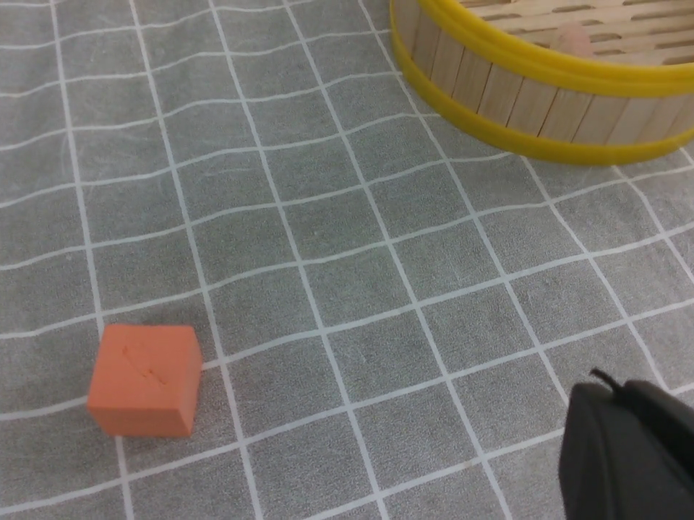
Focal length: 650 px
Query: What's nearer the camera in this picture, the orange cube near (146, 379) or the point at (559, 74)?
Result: The orange cube near (146, 379) is closest.
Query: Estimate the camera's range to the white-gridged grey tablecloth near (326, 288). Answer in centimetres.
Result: The white-gridged grey tablecloth near (326, 288) sits about 32.0 centimetres away.
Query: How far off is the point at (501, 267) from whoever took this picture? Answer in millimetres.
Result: 332 millimetres from the camera.
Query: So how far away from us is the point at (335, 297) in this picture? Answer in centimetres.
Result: Its depth is about 31.8 centimetres.
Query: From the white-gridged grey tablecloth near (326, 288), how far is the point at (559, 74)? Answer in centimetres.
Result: 15.9 centimetres
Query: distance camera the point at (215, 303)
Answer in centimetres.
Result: About 31.2 centimetres from the camera.
